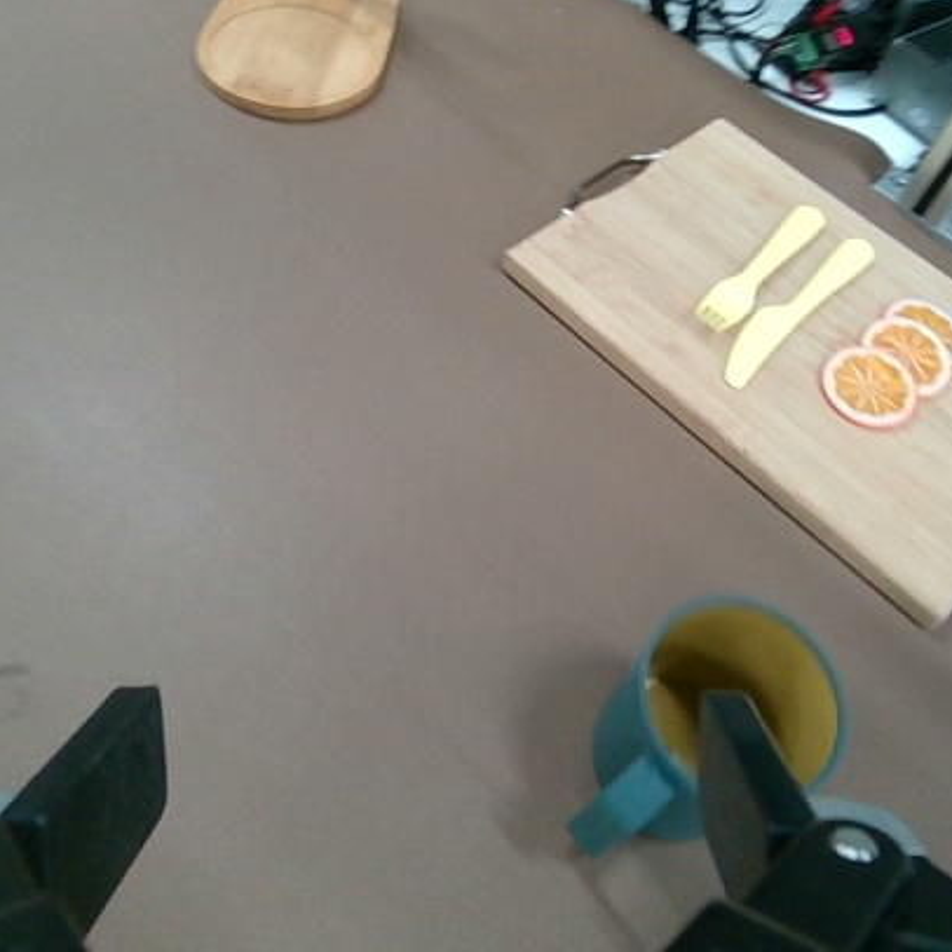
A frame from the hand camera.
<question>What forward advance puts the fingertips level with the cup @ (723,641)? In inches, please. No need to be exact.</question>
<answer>Approx. 9 in.</answer>
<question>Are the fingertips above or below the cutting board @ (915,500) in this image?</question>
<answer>The fingertips appear below the cutting board @ (915,500) in the image.</answer>
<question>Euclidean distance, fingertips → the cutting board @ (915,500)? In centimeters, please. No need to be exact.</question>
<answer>About 43 cm straight-line.</answer>
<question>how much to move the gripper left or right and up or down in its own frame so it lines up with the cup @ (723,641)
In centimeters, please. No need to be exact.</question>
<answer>The alignment correction needed for the cup @ (723,641) in the end effector's frame is 11 cm to the right and 6 cm down.</answer>
